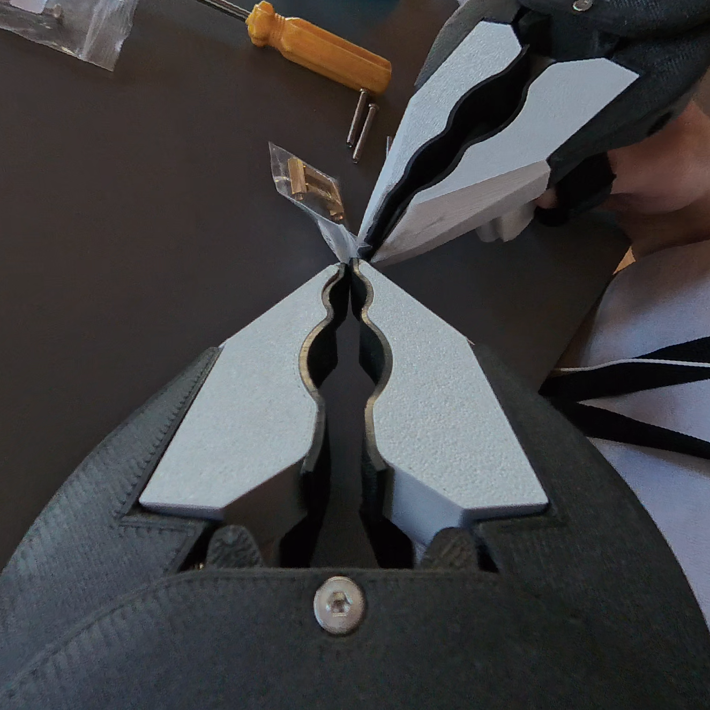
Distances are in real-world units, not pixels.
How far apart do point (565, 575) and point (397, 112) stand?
0.22 m

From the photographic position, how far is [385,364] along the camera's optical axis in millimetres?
94

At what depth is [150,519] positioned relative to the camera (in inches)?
2.63

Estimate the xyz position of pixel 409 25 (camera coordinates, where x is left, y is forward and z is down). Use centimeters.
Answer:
(-3.3, 23.9, -20.0)

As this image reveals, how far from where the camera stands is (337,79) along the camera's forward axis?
0.637 feet

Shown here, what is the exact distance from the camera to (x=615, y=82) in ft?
0.42

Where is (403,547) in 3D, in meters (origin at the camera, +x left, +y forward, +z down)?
(-0.015, 0.146, 0.060)

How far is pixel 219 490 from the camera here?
0.07 m

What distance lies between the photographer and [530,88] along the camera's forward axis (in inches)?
5.36

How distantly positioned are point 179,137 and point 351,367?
0.11m

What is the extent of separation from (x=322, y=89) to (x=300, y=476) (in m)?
0.19

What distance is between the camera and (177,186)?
0.15 meters

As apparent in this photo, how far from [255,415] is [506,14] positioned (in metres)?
0.17

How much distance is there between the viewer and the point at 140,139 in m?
0.15

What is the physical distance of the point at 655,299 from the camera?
0.21 metres

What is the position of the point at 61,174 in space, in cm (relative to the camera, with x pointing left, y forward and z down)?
(9.6, 13.4, -6.0)

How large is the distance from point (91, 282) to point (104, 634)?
0.11m
